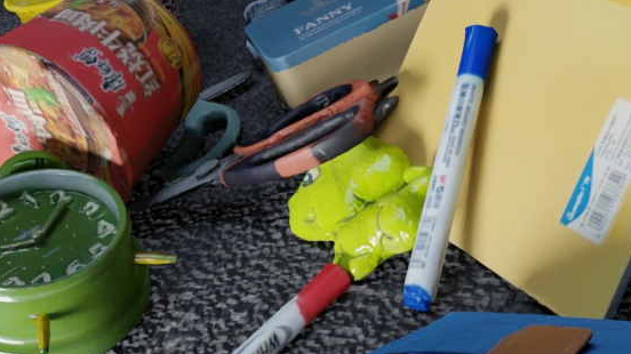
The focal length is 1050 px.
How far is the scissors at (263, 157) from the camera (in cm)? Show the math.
Edges: (158, 204), (373, 80)
Physical size across the line of sight ≈ 15.0 cm
Size in the image = √((373 - 158)² + (204 - 80)²) = 248 px
Depth = focal length · physical size / size in the image = 1050 · 15.0 / 248 = 63.5 cm
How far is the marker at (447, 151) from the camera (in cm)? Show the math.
Edges: (483, 25), (415, 310)
Physical size across the line of sight ≈ 14.3 cm
Size in the image = √((483 - 415)² + (310 - 25)²) = 293 px
Depth = focal length · physical size / size in the image = 1050 · 14.3 / 293 = 51.2 cm
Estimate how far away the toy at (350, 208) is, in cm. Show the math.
Edges: (428, 167), (348, 273)
Physical size across the line of sight ≈ 7.1 cm
Size in the image = √((428 - 348)² + (273 - 167)²) = 133 px
Depth = focal length · physical size / size in the image = 1050 · 7.1 / 133 = 56.1 cm
